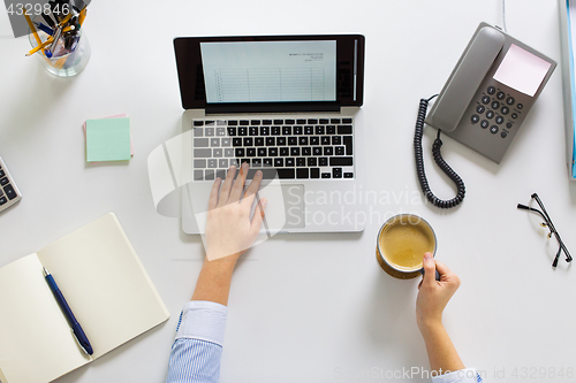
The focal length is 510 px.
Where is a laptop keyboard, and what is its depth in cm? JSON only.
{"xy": [274, 147], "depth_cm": 86.9}
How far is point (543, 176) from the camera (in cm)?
87.7
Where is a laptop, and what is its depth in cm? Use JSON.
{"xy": [275, 124], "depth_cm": 87.4}
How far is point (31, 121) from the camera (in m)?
0.898
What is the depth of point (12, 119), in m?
0.898
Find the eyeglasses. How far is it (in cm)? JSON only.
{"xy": [550, 228], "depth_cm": 86.0}
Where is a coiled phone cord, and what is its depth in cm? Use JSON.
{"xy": [437, 160], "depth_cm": 87.3}
